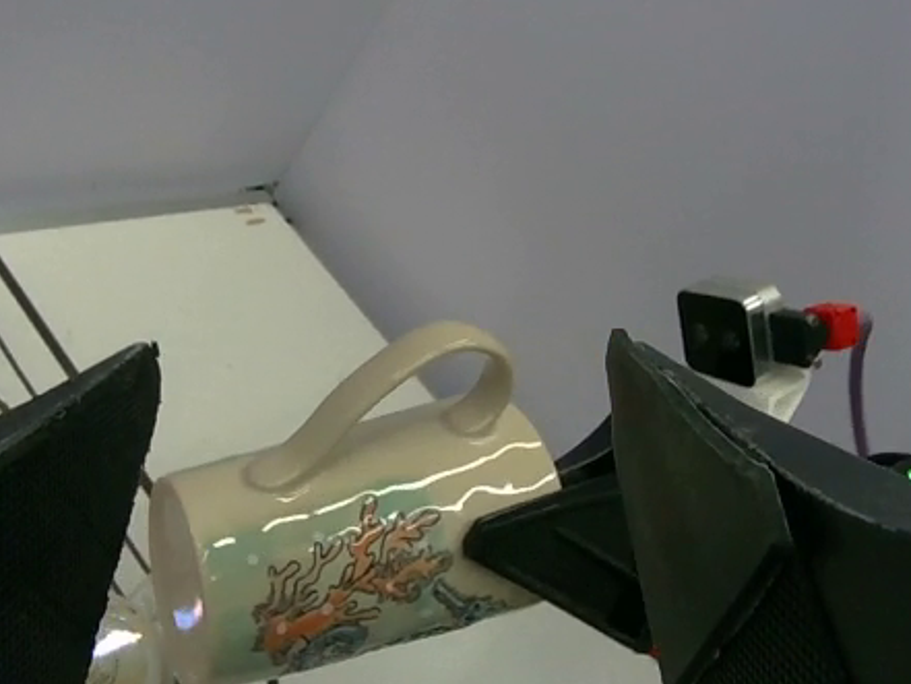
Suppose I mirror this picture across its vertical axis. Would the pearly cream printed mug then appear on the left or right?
right
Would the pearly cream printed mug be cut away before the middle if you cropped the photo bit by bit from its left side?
yes
